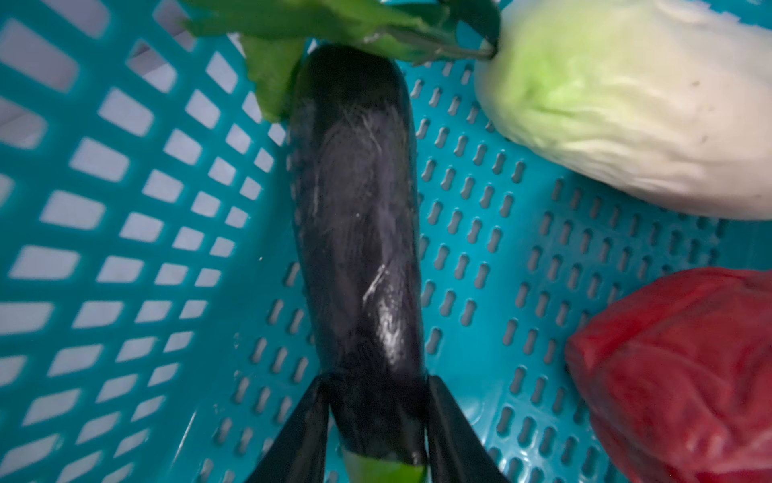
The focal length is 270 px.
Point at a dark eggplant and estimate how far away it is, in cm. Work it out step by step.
Pixel: (359, 234)
Opposite edges: (300, 263), (417, 257)
Span in the image = √((417 − 300)² + (263 − 257)²) = 117 px
Physical span ≈ 3.3 cm
Depth = focal length × physical span / span in the image = 270 × 3.3 / 117 = 7.6 cm
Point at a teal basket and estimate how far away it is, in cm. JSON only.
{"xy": [125, 250], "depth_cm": 6.4}
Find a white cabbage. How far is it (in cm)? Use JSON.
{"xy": [626, 105], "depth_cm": 7.3}
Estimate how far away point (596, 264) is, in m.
0.11
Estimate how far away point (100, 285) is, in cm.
6.2
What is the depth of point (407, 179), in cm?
7.4
